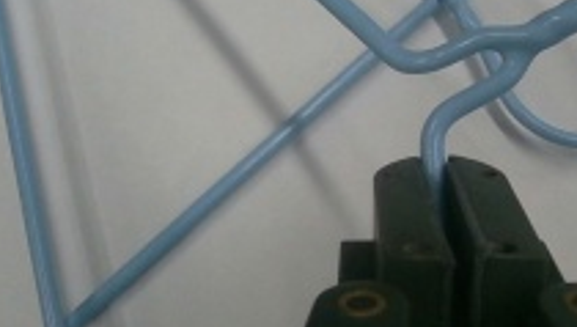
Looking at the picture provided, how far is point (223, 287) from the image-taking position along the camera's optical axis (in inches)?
6.15

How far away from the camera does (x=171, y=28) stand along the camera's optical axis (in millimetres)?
183

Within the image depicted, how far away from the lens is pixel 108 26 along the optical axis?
18.5 cm

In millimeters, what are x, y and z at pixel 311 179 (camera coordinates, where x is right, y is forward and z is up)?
(7, 163, -5)

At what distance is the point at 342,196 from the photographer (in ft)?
0.53

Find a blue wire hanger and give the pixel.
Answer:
[567, 6]

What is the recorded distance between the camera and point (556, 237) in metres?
0.15

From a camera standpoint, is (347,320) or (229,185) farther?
(229,185)

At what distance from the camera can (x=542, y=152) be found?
0.16 metres

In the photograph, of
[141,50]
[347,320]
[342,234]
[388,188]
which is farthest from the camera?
[141,50]

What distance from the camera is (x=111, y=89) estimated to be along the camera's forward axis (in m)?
0.18

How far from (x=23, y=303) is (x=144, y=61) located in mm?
72

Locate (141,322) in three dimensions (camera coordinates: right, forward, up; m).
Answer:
(-0.036, 0.156, -0.040)

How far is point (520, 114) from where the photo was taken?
0.524 feet

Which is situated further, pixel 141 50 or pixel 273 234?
pixel 141 50

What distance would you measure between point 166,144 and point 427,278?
0.372ft

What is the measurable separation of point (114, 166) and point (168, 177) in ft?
0.05

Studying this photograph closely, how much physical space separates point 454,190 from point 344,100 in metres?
0.09
